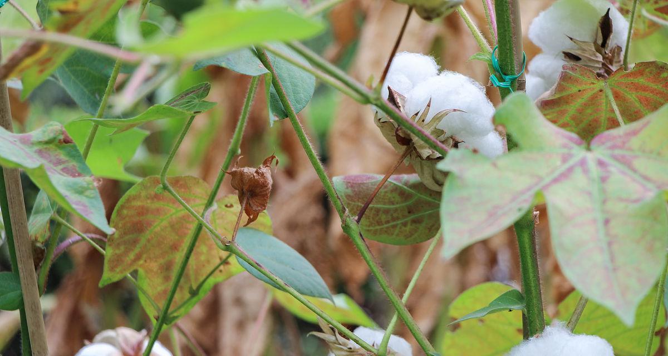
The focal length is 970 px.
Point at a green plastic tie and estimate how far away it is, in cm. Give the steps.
Pixel: (505, 77)
Edges: (498, 46), (510, 92)
Span in the image = sqrt((510 - 498)^2 + (92 - 46)^2) = 48 px
Real span ≈ 2.4 cm
Distance = focal length * real span / span in the image = 970 * 2.4 / 48 = 48.5 cm
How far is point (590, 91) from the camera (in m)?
0.54
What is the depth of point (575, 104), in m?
0.54
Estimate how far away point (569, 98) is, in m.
0.54
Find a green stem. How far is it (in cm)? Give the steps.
Pixel: (343, 212)
Edges: (257, 52), (425, 350)
Span in the image = sqrt((425 - 257)^2 + (350 - 52)^2) = 342 px
Real span ≈ 18.0 cm
Distance = focal length * real span / span in the image = 970 * 18.0 / 342 = 51.1 cm
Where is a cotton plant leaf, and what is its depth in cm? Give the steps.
Pixel: (169, 240)
Edges: (104, 262), (265, 213)
Span in the image = sqrt((265 - 104)^2 + (262 - 213)^2) = 168 px
Real span ≈ 10.5 cm
Distance = focal length * real span / span in the image = 970 * 10.5 / 168 = 60.6 cm
